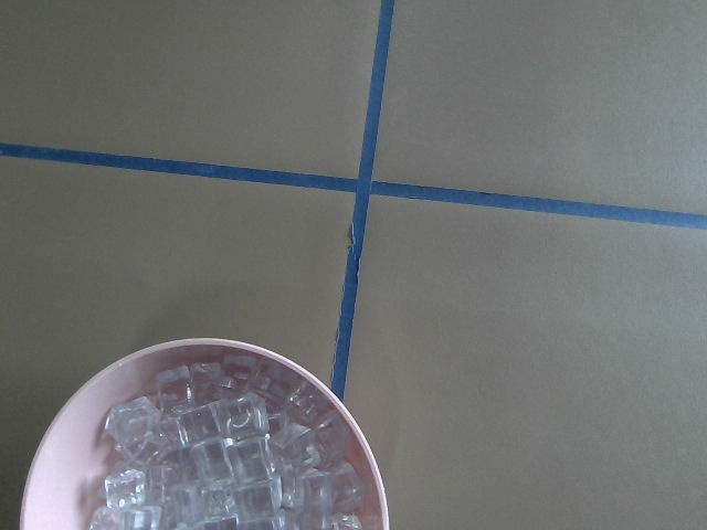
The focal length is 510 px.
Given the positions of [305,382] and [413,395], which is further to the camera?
[413,395]

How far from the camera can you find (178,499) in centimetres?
31.4

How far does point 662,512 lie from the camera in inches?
13.77

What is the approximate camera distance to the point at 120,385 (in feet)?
1.01

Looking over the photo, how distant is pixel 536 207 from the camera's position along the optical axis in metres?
0.37

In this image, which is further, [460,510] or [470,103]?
[470,103]

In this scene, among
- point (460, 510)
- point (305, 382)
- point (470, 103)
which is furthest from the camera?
point (470, 103)

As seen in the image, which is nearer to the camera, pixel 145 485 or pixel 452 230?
pixel 145 485

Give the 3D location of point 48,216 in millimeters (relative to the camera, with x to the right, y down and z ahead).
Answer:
(-240, -36, 399)

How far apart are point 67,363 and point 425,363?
27.0 centimetres

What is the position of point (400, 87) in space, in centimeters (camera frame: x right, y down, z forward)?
(3.5, -13.4, 38.8)

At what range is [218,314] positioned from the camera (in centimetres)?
38.3

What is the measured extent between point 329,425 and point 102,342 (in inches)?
7.71

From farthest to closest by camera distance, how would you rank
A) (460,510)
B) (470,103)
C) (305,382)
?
(470,103) > (460,510) > (305,382)

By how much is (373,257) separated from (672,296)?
21.4 centimetres

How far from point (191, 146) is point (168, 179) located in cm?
3.1

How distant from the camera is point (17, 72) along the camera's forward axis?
0.41 meters

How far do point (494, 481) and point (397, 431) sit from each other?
76 millimetres

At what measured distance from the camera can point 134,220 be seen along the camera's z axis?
0.39 m

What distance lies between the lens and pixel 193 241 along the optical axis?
0.39 meters

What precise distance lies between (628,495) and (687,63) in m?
0.31

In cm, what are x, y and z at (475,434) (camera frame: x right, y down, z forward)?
(8.6, 12.2, 36.2)

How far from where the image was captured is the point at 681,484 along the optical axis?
0.35 m
